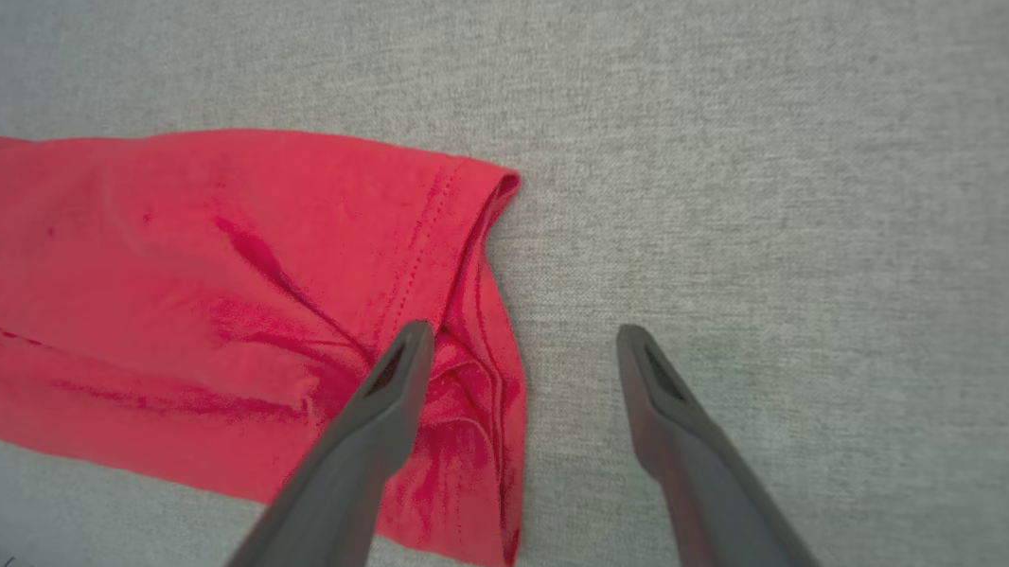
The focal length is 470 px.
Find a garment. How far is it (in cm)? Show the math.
Pixel: (185, 266)
Opposite edges: (184, 484), (247, 130)
Apparent span = sqrt((247 - 184)^2 + (484 - 130)^2) = 360 px
Real span ≈ 13.4 cm
Distance = focal length * real span / apparent span = 470 * 13.4 / 360 = 17.5 cm
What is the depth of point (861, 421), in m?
0.111
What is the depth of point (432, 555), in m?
0.148
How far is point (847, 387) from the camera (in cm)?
11.2
